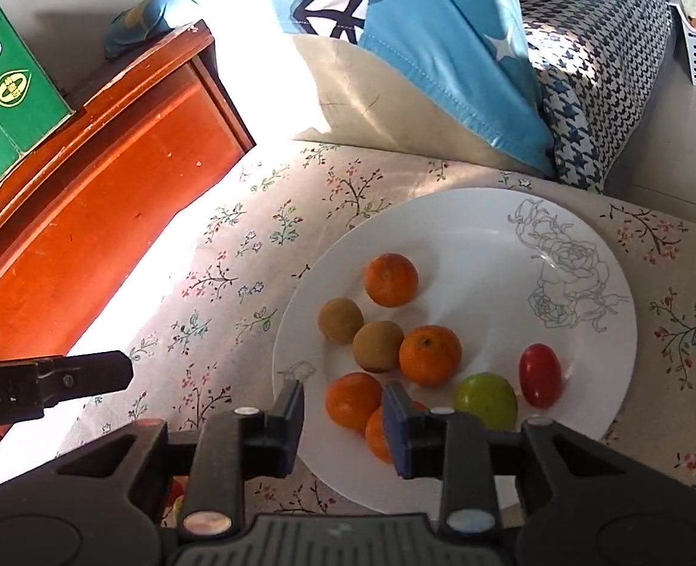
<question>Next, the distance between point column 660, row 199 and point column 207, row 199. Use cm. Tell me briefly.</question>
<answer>Looks like 72.3 cm.</answer>
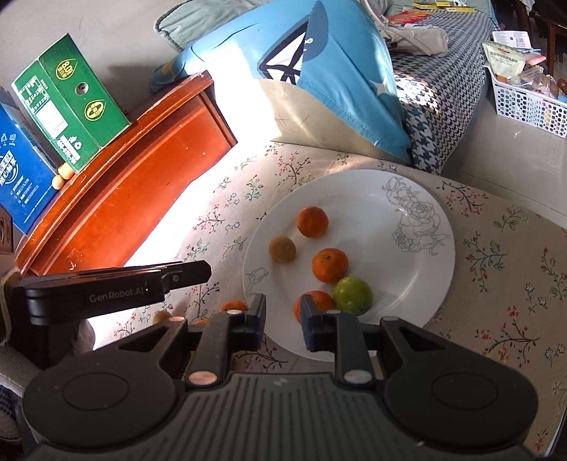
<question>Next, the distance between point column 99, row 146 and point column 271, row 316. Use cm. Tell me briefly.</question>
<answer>Looks like 34.1 cm.</answer>
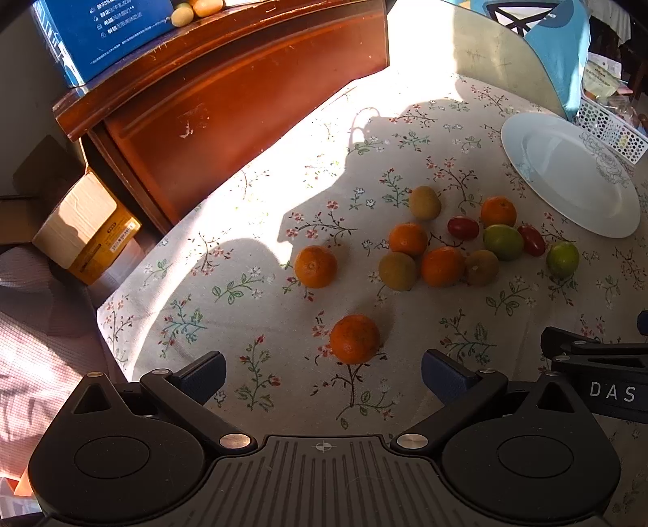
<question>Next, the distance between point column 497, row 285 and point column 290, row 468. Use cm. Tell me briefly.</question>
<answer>Looks like 21.2 cm.</answer>
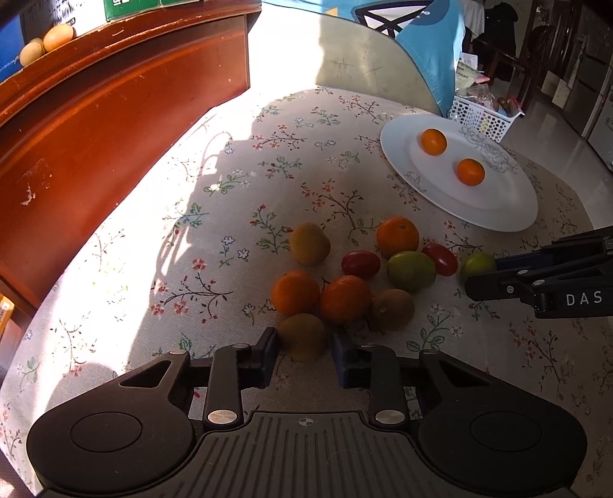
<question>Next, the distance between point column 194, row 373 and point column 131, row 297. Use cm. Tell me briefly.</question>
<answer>Looks like 12.8 cm.</answer>
